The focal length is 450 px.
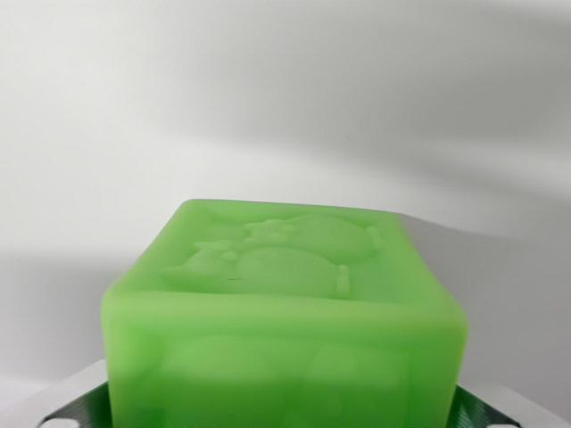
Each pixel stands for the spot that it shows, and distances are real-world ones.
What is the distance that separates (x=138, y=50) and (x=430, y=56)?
0.063 metres

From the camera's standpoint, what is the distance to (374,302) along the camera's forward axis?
3.02 inches

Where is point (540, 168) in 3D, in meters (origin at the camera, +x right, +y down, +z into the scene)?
(0.057, -0.011, 0.105)

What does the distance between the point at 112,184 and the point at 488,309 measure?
3.83 inches

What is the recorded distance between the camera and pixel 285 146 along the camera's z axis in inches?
4.08

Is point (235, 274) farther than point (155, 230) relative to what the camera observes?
No

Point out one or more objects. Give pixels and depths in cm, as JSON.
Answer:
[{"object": "green cube", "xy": [284, 321], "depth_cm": 7.4}]

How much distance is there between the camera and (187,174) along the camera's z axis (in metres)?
0.106

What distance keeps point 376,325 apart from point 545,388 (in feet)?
0.254

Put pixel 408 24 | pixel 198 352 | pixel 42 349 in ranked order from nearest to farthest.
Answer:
1. pixel 198 352
2. pixel 408 24
3. pixel 42 349

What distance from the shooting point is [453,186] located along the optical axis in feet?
0.348

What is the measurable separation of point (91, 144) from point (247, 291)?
54 mm

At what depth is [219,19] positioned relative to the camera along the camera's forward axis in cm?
9.6

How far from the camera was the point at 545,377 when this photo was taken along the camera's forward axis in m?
0.121

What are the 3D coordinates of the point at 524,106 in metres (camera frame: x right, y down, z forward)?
(0.051, -0.024, 0.101)

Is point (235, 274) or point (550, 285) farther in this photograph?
point (550, 285)

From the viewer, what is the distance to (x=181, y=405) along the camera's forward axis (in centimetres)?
8.0

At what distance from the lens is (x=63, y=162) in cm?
10.5
